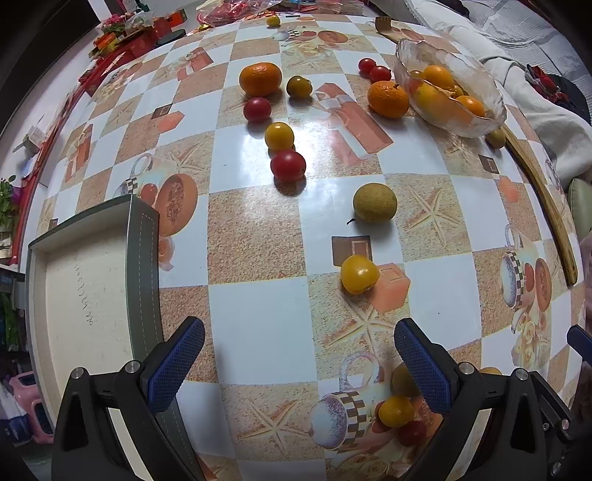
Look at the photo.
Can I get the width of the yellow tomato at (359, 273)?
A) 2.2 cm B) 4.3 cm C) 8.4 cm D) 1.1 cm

A) 2.2 cm

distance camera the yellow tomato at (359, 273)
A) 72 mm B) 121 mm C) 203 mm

B) 121 mm

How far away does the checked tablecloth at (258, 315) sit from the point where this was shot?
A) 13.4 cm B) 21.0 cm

A) 13.4 cm

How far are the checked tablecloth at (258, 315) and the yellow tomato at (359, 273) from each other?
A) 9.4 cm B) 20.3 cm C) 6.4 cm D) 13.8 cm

C) 6.4 cm

